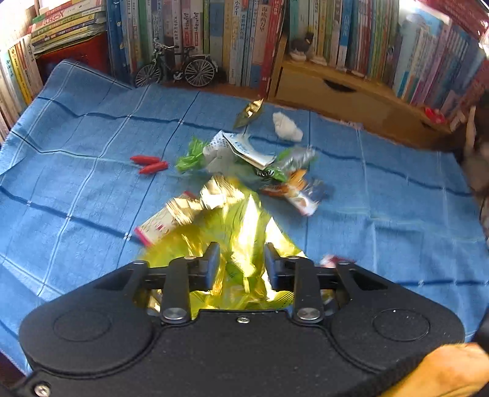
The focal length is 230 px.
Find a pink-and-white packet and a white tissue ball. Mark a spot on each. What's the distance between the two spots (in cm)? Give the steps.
Pink-and-white packet: at (159, 226), depth ≈ 25.8 cm
White tissue ball: at (286, 127), depth ≈ 35.7 cm
Gap across the image ≈ 22.4 cm
Depth gap = 35.7 - 25.8 = 9.9 cm
Straight-line distance = sqrt(gap across the image^2 + depth gap^2) = sqrt(22.4^2 + 9.9^2) = 24.5 cm
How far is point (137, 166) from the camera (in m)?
0.309
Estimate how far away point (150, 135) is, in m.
0.346
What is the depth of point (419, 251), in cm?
27.5
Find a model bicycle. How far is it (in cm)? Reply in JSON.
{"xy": [174, 69], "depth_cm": 41.4}
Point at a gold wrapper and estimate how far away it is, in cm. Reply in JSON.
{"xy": [249, 113], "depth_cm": 36.1}
